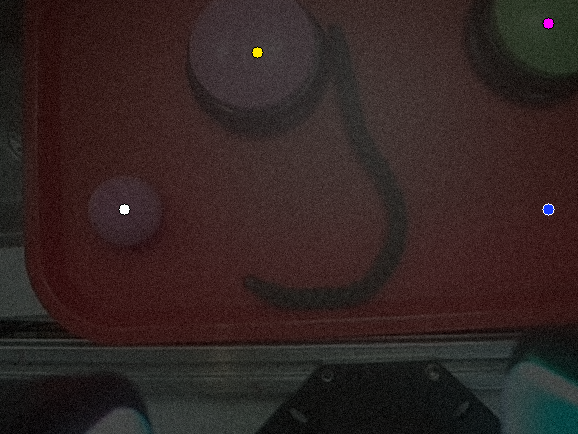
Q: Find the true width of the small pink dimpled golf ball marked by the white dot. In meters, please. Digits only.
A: 0.042
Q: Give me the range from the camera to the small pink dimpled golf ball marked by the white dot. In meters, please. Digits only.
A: 0.269
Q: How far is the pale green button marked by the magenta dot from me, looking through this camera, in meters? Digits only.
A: 0.276
